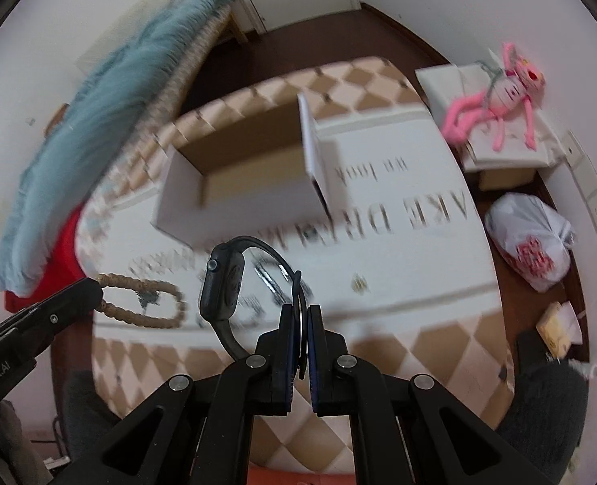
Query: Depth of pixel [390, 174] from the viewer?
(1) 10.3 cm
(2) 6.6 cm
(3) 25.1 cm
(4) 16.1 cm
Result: 3
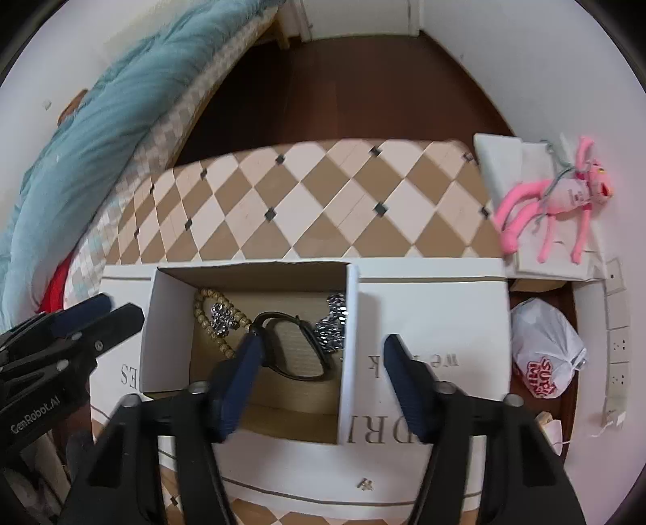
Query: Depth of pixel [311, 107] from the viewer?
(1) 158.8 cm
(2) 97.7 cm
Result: 2
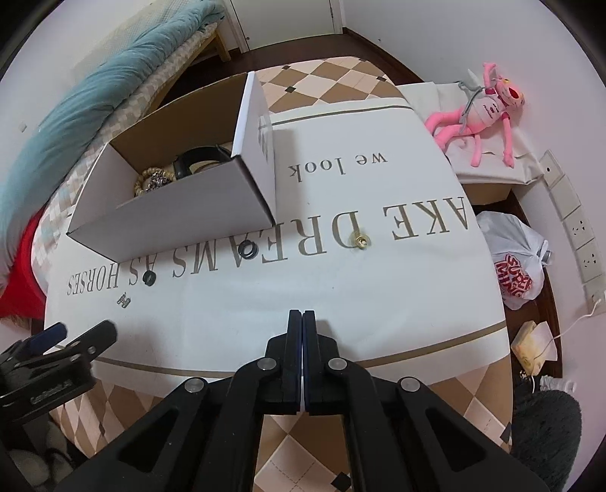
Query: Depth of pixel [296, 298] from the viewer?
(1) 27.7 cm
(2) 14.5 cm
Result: 2
